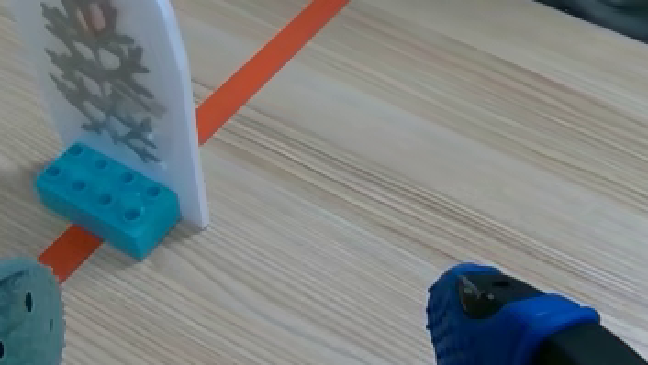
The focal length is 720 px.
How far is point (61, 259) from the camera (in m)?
0.35
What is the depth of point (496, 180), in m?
0.40
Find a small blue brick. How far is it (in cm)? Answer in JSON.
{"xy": [100, 193], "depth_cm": 34.6}
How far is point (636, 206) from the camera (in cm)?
39.4
